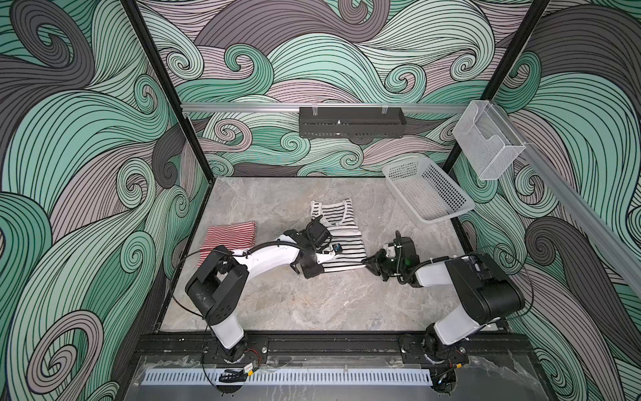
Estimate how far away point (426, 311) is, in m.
0.824
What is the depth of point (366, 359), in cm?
73.5
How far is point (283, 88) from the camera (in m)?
0.931
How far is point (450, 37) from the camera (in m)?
0.787
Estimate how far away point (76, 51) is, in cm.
57.3
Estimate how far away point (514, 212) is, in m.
0.831
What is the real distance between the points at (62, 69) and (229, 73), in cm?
44.4
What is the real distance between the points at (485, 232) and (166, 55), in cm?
135.5
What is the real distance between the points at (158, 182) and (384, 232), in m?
0.896
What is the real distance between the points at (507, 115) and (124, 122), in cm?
124.6
